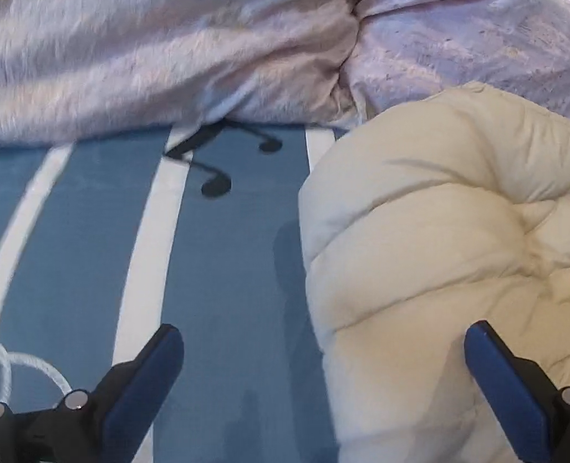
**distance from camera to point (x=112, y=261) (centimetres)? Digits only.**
21.7

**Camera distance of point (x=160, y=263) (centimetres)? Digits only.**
22.1

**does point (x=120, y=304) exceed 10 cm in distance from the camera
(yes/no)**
Yes

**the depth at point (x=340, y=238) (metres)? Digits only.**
0.163

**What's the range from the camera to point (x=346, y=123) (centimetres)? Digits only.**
32.9

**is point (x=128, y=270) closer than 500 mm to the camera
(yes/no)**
Yes

